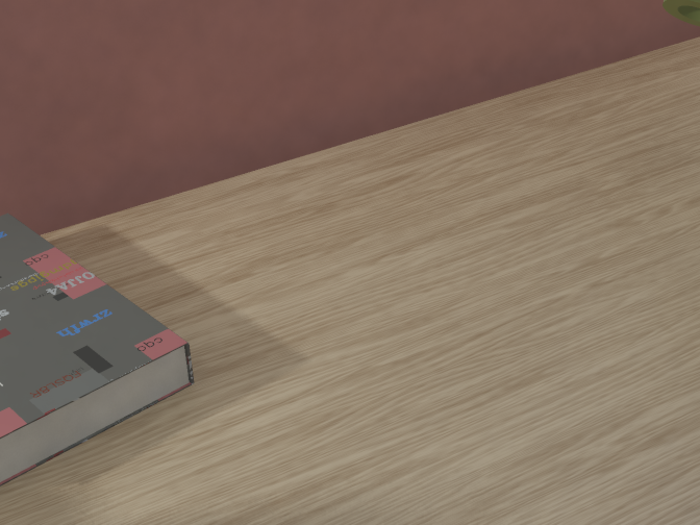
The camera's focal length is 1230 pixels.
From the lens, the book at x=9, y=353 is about 0.749 metres away.
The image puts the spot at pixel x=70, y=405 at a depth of 0.711 metres.
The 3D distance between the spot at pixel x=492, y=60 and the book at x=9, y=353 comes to 0.569 metres.
